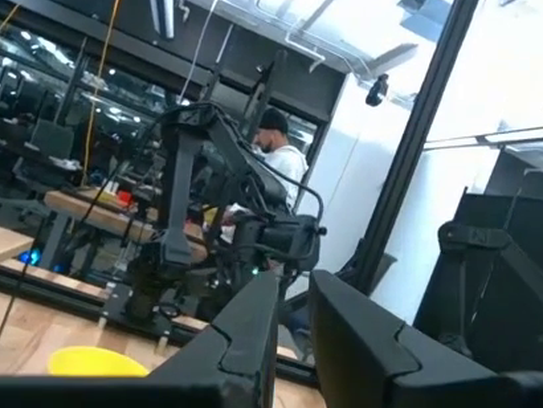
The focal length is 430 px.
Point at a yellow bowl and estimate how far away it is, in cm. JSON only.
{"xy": [85, 360], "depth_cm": 50.3}
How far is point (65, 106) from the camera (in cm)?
408.9
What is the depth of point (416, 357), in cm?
6.3
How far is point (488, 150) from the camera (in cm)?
376.7
